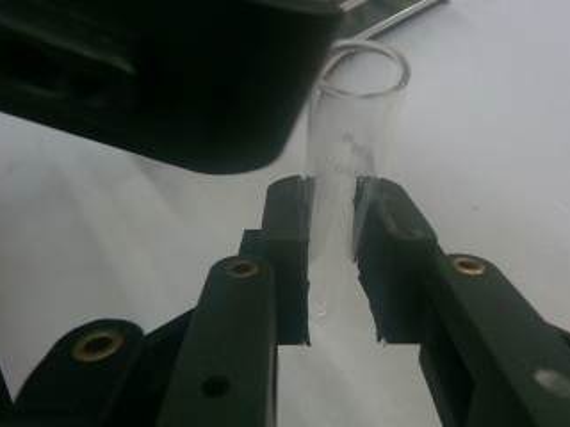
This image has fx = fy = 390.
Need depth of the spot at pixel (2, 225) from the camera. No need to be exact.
Around 0.20m
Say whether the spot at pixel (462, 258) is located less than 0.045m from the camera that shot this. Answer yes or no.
No
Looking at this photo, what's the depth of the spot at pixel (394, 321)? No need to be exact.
Around 0.08m
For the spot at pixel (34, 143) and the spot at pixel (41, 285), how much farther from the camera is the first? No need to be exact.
Around 0.05m
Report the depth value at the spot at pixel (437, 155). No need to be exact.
Around 0.21m
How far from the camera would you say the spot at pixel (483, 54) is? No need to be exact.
Around 0.26m
